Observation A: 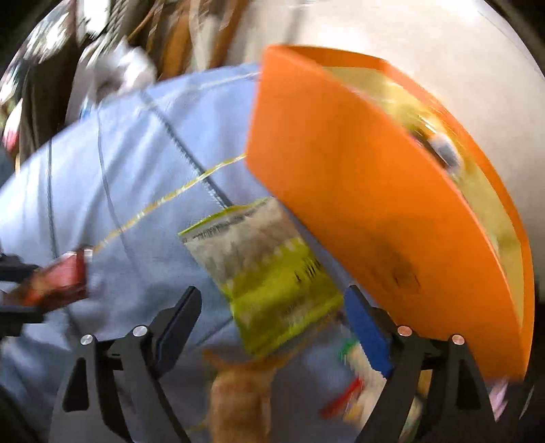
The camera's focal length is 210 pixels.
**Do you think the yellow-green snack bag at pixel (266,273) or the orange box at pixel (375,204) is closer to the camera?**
The orange box

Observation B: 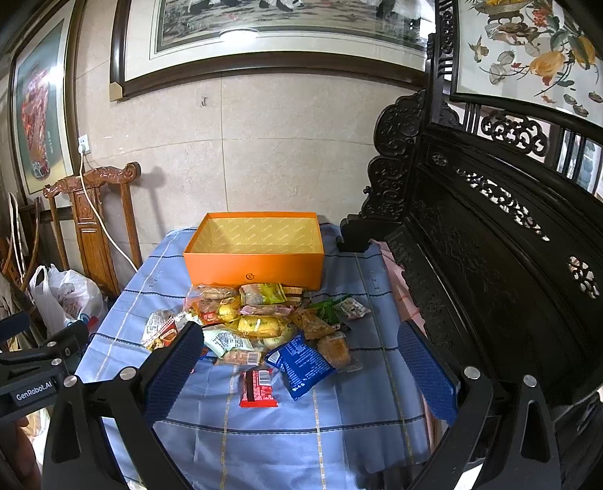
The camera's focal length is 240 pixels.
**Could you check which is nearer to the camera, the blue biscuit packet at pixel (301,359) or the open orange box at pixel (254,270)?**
The blue biscuit packet

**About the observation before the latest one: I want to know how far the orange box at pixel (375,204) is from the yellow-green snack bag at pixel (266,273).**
Approx. 8.1 cm

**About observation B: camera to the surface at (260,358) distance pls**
Approx. 41.6 cm

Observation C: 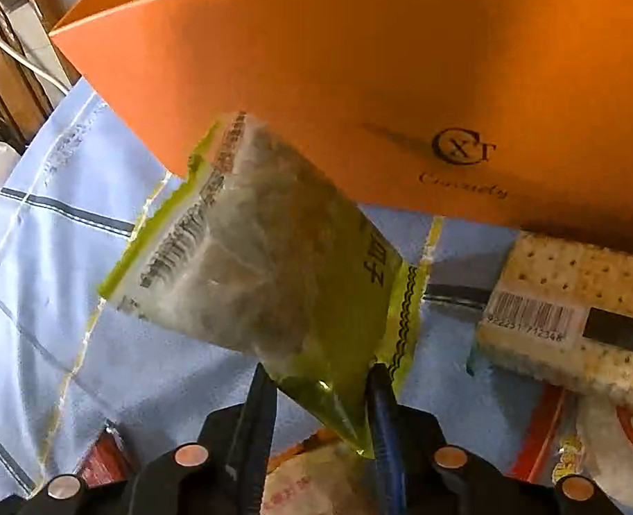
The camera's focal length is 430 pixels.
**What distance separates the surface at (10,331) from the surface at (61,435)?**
Approx. 10.3 cm

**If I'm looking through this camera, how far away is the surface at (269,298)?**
Approx. 9.1 cm

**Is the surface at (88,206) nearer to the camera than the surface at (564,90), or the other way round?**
The surface at (564,90)

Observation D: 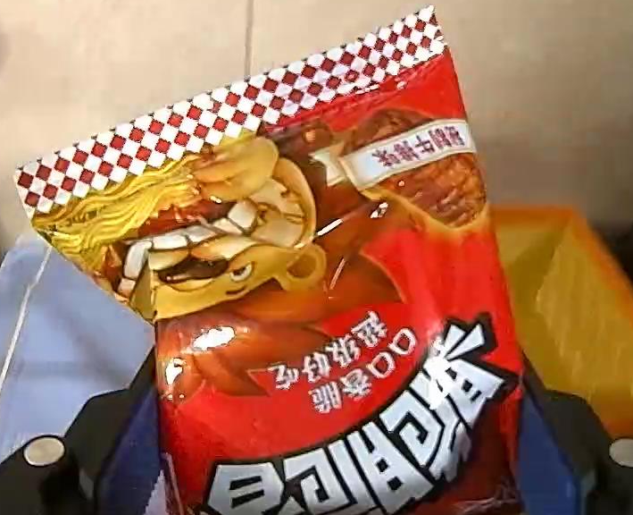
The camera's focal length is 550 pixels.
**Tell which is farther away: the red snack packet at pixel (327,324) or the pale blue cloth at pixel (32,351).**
The pale blue cloth

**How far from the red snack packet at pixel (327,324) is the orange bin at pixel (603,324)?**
Approx. 39.4 cm

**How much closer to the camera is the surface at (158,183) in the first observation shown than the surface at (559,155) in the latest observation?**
32.7 cm

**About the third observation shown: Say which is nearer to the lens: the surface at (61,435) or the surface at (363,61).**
The surface at (363,61)

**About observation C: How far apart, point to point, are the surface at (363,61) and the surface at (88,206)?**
Approx. 24.1 cm

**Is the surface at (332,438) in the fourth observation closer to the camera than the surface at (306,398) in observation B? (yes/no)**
Yes

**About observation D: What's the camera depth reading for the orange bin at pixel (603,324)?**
Approx. 40.6 cm

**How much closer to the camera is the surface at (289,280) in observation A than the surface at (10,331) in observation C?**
11.0 cm

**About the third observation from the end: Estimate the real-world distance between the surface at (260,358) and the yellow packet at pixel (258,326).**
Approx. 6.9 cm

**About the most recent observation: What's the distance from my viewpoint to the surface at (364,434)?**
Approx. 8.9 cm

